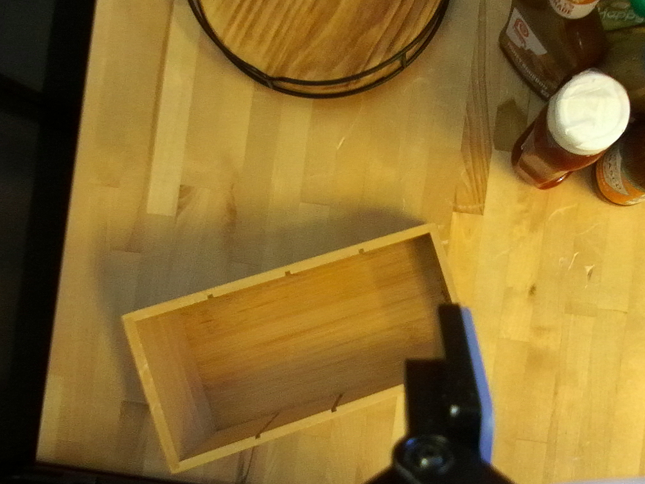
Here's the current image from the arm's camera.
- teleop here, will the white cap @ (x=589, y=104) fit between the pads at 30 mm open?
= Nope
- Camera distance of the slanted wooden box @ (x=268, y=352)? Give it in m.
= 0.614
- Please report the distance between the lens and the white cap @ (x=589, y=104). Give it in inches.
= 18.3
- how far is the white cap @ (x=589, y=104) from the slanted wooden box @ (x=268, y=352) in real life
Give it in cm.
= 34.4
